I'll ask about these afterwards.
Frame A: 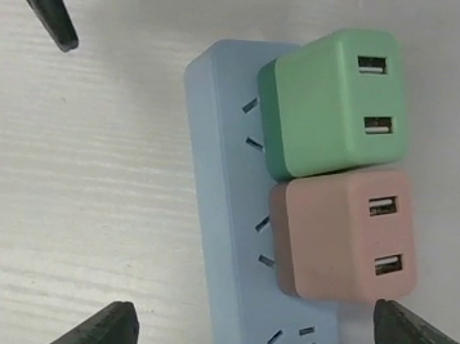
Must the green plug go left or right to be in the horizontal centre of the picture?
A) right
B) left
B) left
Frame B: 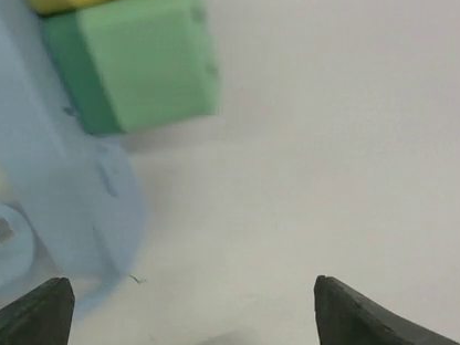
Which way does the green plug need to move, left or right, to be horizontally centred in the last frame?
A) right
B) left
A) right
